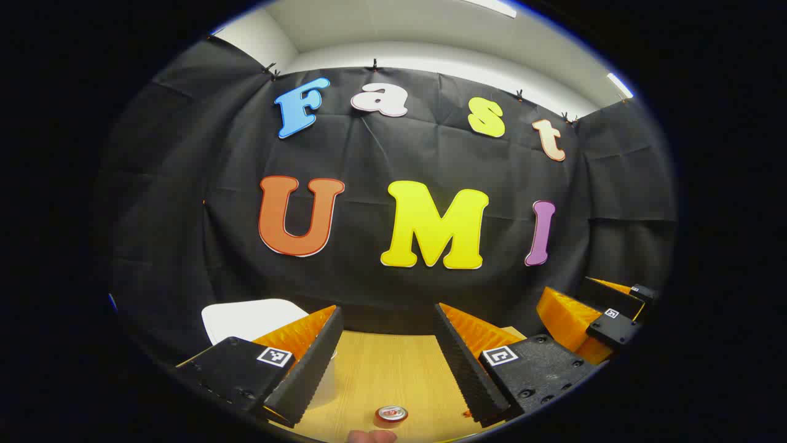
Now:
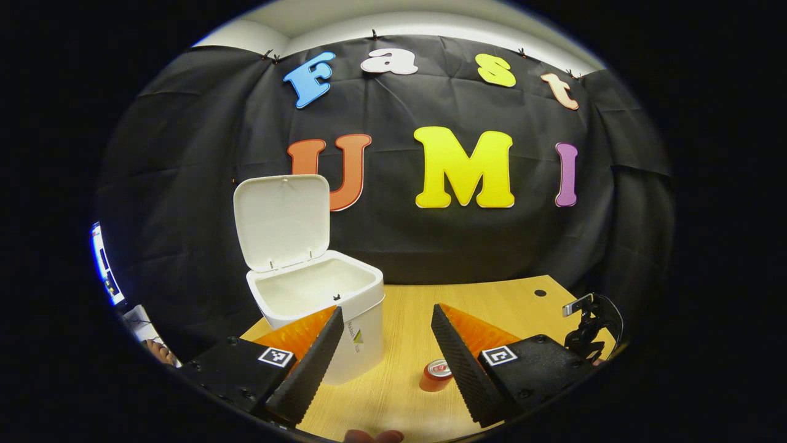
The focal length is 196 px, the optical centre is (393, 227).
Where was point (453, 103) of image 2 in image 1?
[435, 155]
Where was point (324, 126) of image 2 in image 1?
[301, 163]
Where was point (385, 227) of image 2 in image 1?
[345, 279]
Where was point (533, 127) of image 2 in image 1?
[513, 184]
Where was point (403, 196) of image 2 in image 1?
[368, 250]
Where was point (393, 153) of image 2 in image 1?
[365, 205]
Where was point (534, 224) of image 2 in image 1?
[501, 283]
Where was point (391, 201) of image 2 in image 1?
[356, 254]
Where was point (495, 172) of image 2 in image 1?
[465, 234]
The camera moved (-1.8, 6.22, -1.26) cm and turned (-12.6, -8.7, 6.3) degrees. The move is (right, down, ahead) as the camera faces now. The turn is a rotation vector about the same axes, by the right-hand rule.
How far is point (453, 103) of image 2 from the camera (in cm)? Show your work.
Same point in image 1: (435, 155)
Lens distortion: too large to triangulate
Depth by eye ≈ 54.2 cm
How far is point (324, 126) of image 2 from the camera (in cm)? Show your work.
Same point in image 1: (301, 163)
Lens distortion: too large to triangulate
Depth by eye ≈ 59.8 cm
